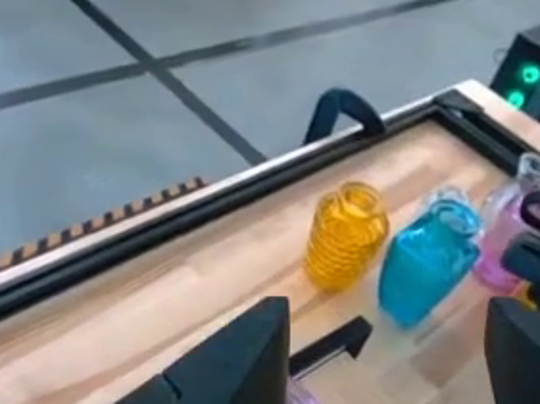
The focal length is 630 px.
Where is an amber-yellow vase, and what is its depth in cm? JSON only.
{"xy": [350, 229], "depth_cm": 57.5}
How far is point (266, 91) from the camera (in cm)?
247.0
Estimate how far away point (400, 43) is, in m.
3.186
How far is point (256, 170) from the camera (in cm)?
70.5
